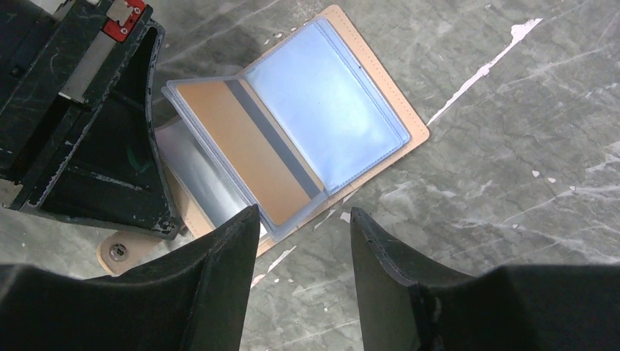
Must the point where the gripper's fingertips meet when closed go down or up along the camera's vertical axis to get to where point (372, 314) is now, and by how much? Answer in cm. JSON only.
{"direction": "down", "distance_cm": 2.0}

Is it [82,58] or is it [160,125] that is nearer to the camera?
[82,58]

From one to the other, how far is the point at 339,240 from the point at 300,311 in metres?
0.052

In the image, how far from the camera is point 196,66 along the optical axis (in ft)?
0.690

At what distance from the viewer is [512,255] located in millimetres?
198

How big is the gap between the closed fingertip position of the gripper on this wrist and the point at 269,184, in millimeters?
28

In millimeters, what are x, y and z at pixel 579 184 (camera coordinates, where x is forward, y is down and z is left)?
(197, 7, -166)

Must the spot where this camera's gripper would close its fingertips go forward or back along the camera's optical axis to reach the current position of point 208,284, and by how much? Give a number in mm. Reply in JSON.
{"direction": "back", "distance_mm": 71}

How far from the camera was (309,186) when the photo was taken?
18.9 centimetres

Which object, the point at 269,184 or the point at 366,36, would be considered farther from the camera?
the point at 366,36

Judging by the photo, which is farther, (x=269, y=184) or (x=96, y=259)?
(x=96, y=259)

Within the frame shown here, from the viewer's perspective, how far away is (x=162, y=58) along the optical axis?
211 mm

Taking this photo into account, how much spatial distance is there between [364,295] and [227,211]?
114 mm

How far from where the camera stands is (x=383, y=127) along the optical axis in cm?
20.2

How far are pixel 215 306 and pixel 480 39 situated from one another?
0.215 meters

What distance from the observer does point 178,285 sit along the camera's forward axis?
2.48 inches

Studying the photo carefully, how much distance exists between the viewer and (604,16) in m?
0.199

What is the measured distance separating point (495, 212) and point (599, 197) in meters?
0.065

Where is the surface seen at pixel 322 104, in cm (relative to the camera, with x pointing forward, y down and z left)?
(20.4, -4.5, -0.4)

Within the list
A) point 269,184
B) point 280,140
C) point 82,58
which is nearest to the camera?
point 82,58

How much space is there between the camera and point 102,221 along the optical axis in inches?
6.28

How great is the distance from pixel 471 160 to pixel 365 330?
14.2cm

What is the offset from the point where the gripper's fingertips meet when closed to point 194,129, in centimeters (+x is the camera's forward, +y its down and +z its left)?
(0.3, -4.0, 5.3)

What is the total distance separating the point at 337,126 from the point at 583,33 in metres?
0.167

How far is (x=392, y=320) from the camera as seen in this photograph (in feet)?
0.217

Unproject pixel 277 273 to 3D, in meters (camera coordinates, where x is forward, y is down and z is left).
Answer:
(0.204, 0.064, 0.025)

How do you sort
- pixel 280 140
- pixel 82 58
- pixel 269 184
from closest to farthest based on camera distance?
pixel 82 58 < pixel 269 184 < pixel 280 140
